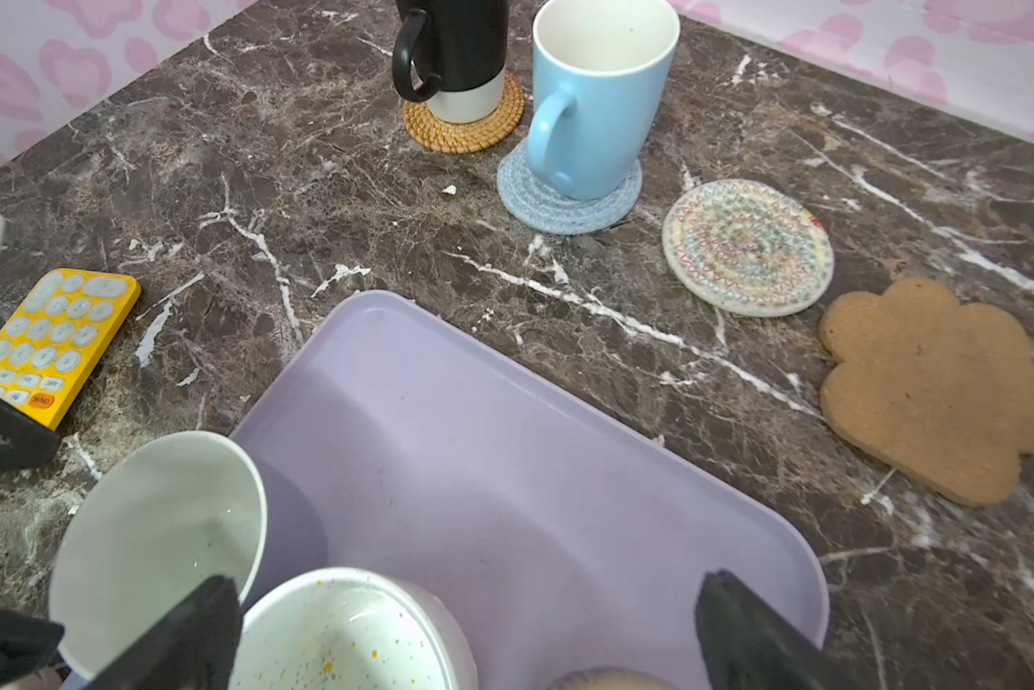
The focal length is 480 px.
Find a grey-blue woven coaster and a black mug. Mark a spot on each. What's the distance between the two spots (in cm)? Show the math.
Grey-blue woven coaster: pixel (569, 210), depth: about 35.2 cm
Black mug: pixel (452, 11), depth: about 32.1 cm
Difference in the image plane: about 14.6 cm
Depth difference = 35.2 - 32.1 = 3.1 cm
Straight-line distance = sqrt(difference in the image plane^2 + depth difference^2) = sqrt(14.6^2 + 3.1^2) = 14.9 cm
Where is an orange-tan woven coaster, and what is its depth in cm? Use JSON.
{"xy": [466, 130], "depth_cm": 40.4}
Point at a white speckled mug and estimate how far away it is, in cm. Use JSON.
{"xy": [349, 661], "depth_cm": 23.7}
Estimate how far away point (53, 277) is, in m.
0.367
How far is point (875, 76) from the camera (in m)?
0.391
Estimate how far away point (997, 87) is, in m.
0.367
